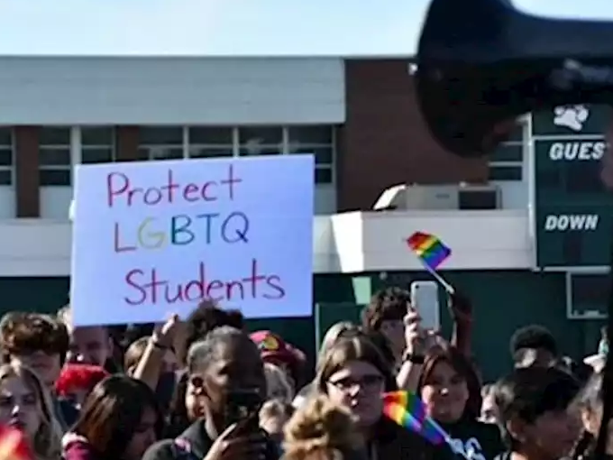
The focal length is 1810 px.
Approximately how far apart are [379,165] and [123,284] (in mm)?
30099

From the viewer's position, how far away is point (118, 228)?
1114 centimetres

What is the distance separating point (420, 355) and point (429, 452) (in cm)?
231

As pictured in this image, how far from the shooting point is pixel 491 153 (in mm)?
2451

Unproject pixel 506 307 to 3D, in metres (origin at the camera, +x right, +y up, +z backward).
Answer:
(3.43, -1.33, -31.27)

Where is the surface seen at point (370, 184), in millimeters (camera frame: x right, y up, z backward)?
(1442, 1019, -40632)

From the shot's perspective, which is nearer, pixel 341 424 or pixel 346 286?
pixel 341 424

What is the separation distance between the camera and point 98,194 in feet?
36.9

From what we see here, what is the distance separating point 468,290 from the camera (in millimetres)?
31555

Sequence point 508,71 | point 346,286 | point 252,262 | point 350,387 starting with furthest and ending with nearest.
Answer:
point 346,286
point 252,262
point 350,387
point 508,71

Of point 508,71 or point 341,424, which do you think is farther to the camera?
point 341,424

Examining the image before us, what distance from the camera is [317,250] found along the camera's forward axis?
34.2 metres

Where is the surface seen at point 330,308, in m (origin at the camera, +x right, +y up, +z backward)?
(0.34, -1.11, -25.77)

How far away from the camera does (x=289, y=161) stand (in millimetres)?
11181

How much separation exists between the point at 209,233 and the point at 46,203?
28813 millimetres

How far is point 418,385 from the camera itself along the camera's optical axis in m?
7.87

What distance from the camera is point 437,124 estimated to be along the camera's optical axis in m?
2.34

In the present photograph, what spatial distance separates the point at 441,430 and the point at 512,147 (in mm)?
31263

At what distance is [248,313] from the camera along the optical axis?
34.4 ft

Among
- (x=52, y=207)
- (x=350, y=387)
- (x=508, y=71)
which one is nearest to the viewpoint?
(x=508, y=71)

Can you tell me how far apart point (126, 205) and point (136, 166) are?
335 millimetres

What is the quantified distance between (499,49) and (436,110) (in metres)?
0.11

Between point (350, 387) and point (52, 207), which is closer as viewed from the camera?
point (350, 387)
